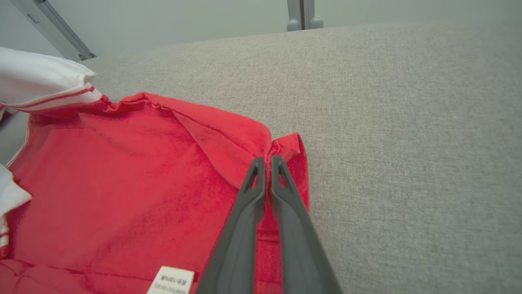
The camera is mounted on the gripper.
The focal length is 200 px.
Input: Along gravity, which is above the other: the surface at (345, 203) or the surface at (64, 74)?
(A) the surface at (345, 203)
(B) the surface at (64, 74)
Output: B
